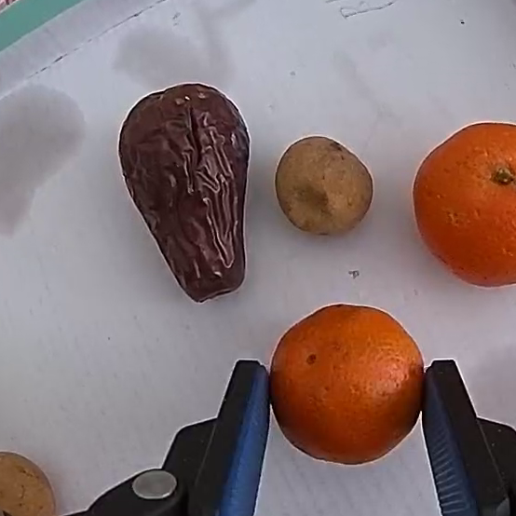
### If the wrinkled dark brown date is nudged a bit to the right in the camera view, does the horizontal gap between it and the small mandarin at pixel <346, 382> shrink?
Yes

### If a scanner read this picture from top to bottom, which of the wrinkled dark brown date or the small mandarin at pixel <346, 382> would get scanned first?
The wrinkled dark brown date

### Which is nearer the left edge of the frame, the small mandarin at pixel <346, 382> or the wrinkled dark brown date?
The wrinkled dark brown date

